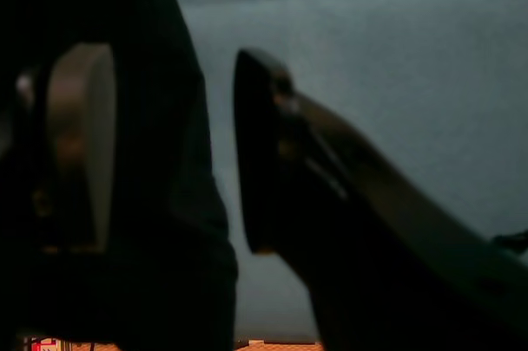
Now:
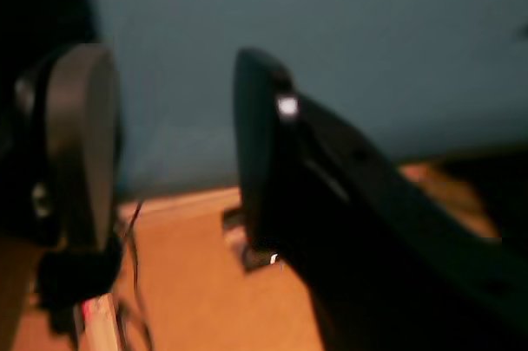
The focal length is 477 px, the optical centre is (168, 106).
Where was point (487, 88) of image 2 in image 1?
hidden
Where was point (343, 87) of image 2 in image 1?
hidden
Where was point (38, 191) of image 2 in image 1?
on the gripper
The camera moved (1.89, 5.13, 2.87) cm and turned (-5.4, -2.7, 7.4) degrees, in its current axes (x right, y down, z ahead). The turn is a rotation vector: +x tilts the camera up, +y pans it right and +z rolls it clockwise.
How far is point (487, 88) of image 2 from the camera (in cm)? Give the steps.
Same point in image 1: hidden, so can't triangulate
Depth by eye ≈ 18.8 cm
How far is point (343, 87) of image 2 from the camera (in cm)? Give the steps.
Same point in image 1: hidden, so can't triangulate
Depth by eye ≈ 19.8 cm
